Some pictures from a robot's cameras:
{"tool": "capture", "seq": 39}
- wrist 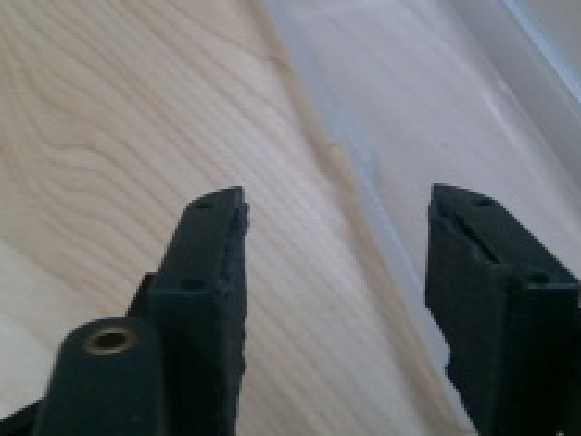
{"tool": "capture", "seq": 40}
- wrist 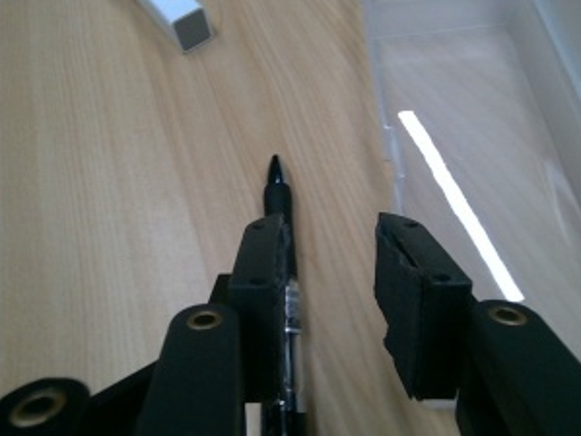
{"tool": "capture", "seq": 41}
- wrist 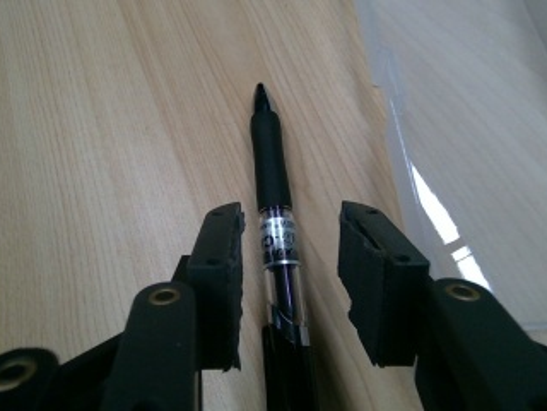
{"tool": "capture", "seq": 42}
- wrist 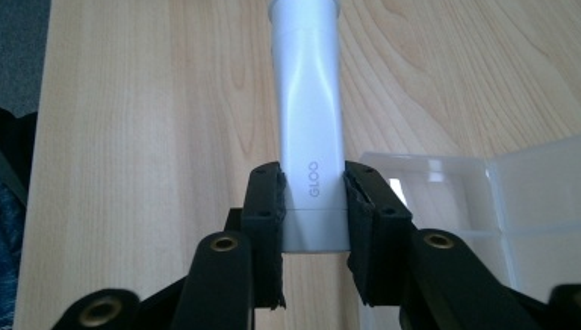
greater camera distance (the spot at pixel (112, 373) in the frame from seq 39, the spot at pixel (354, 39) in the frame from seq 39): The spot at pixel (354, 39) in the frame from seq 39
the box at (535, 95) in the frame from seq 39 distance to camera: 20.7 cm
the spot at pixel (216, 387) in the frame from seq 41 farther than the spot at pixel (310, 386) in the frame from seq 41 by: 2.1 cm
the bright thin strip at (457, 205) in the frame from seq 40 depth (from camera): 16.0 cm
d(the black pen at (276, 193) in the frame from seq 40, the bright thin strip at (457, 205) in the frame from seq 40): 6.9 cm
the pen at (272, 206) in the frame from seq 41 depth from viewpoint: 12.4 cm
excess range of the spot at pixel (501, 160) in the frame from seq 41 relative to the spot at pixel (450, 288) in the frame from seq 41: 6.3 cm
